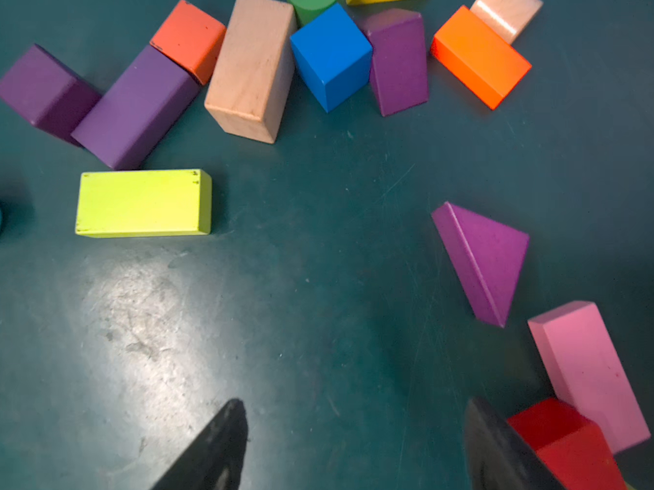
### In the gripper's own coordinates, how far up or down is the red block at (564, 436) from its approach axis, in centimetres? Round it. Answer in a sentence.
The TCP, moving up or down in the tool frame to center on the red block at (564, 436), needs to go 5 centimetres down.

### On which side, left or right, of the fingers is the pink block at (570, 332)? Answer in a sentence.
The pink block at (570, 332) is positioned to the gripper's right.

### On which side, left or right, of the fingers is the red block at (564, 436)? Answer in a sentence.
The red block at (564, 436) is positioned to the gripper's right.

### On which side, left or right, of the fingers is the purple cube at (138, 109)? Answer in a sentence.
The purple cube at (138, 109) is positioned to the gripper's left.

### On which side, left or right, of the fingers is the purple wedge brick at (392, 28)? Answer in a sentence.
The purple wedge brick at (392, 28) is positioned to the gripper's right.

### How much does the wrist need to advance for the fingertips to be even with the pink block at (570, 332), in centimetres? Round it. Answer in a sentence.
Only counting the approach direction, the pink block at (570, 332) is forward of the fingertip plane by 6 centimetres.

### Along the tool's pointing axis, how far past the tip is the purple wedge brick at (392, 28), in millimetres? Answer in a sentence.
The approach depth from the fingertips to the purple wedge brick at (392, 28) is about 125 millimetres.

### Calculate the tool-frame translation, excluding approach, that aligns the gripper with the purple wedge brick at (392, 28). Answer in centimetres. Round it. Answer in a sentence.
The sideways and vertical offset from the gripper's axis to the purple wedge brick at (392, 28) is 2 centimetres to the right and 10 centimetres up.

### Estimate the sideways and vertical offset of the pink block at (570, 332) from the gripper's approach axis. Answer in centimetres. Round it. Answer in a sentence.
The sideways and vertical offset from the gripper's axis to the pink block at (570, 332) is 11 centimetres to the right and 2 centimetres down.

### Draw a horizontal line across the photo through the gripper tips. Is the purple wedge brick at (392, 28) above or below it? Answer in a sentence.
In the photo, the purple wedge brick at (392, 28) is above the gripper tips.

